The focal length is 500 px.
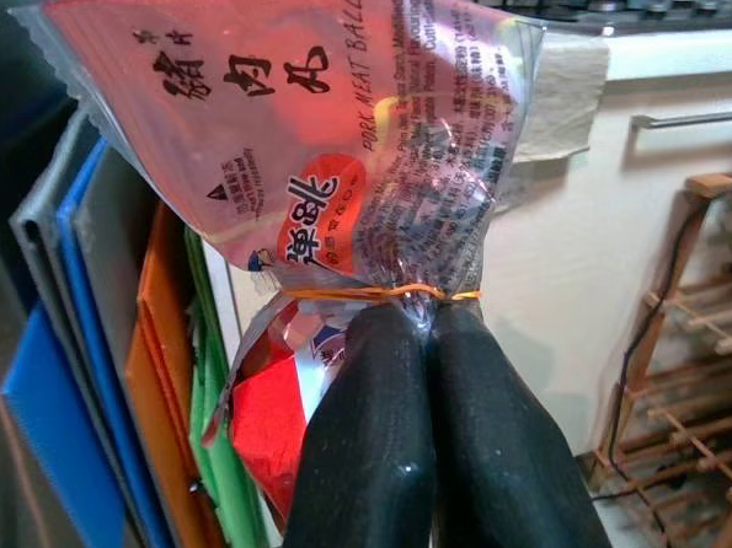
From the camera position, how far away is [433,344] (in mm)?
81

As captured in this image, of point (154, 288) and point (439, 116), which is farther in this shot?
point (154, 288)

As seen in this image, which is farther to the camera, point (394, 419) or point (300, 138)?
point (300, 138)

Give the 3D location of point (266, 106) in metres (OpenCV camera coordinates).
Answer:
(-0.017, -0.029, 0.086)

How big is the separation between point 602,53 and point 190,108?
54.7 centimetres

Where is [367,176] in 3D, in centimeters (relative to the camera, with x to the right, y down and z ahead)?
(0.0, -1.8, 9.5)

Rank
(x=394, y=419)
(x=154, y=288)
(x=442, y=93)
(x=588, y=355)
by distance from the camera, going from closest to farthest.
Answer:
(x=394, y=419), (x=442, y=93), (x=154, y=288), (x=588, y=355)

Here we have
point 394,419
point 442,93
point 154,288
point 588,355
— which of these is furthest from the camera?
point 588,355

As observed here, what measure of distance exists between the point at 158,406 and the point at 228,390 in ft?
1.277

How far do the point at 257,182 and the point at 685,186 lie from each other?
699 millimetres

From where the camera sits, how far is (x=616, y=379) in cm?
84.7

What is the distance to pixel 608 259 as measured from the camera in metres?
0.704

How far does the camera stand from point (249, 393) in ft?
0.386

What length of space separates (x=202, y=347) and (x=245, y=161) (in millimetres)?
479

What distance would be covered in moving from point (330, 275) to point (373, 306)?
14mm

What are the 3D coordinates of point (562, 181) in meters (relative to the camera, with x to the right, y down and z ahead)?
(0.235, -0.111, 0.594)

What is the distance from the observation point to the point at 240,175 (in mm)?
97

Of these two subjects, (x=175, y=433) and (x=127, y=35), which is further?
(x=175, y=433)

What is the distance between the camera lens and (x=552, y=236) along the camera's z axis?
63.9 centimetres

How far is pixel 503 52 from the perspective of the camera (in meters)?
0.080

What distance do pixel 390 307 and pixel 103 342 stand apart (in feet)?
1.176

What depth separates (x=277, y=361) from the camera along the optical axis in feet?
0.376

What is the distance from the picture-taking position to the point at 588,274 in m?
0.708
